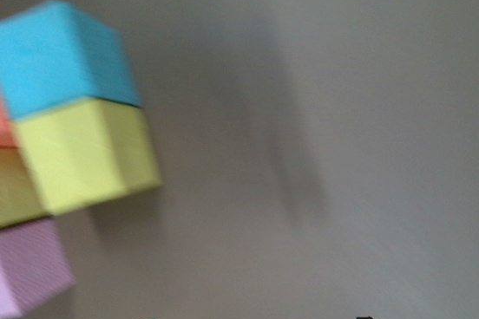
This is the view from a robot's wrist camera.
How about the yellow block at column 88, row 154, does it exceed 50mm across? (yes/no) yes
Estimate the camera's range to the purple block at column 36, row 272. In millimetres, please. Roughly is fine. 265
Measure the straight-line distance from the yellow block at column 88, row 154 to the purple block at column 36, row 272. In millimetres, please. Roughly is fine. 123
